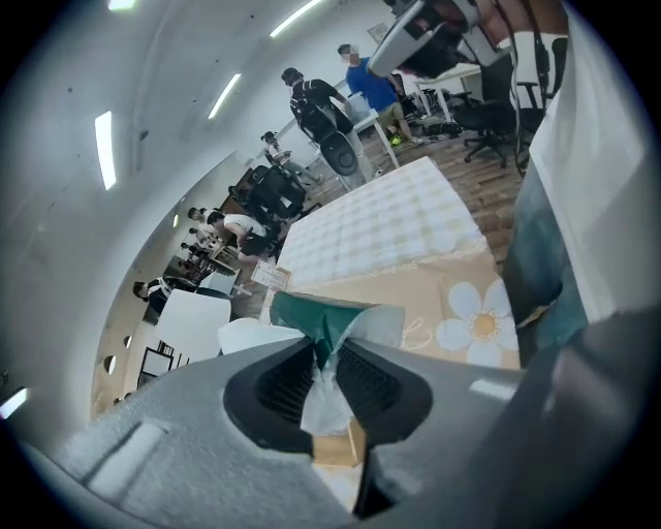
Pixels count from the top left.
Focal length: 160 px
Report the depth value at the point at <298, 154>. The camera is separated from the point at <298, 154> by 393.2 cm.
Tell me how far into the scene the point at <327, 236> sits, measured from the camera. Judging by eye, the point at <327, 236> is 62.8 cm from the camera.
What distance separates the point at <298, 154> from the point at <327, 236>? Measured in 3D, the distance from the point at <298, 154> to the point at <327, 236> is 454.2 cm.
